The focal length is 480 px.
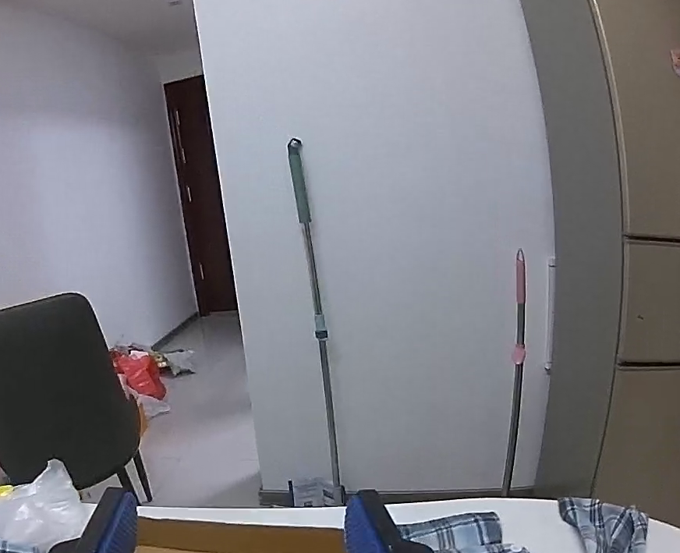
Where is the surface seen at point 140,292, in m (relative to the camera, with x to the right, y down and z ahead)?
(-1.418, 0.089, 3.236)

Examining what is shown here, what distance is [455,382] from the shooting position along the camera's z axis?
1.397m

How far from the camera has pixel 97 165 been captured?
2.798m

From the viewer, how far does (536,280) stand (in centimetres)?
132.7

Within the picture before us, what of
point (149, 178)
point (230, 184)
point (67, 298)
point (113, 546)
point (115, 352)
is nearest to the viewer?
point (113, 546)

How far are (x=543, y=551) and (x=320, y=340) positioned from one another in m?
1.043

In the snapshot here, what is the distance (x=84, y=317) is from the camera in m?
0.991

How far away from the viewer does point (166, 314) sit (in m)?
3.603

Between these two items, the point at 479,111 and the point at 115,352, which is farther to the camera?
the point at 115,352

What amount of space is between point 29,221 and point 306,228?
1.658 m

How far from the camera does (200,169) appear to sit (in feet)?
13.200

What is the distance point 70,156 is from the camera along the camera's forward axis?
2.492m

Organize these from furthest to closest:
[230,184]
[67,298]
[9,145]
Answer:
[9,145] → [230,184] → [67,298]

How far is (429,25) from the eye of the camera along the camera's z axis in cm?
122.6

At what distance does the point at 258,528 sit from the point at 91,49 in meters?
3.388

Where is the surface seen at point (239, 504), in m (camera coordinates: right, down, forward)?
(-0.353, 0.830, 1.585)

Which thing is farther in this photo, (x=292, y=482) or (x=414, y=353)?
(x=292, y=482)

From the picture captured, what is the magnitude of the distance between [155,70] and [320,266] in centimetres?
334.0

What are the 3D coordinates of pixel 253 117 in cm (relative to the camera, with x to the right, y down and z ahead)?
(-22.8, -46.5, 131.9)

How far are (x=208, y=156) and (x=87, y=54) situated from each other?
148.6cm

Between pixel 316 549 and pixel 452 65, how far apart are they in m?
1.259

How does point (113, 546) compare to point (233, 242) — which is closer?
point (113, 546)

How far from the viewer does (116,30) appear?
2950mm
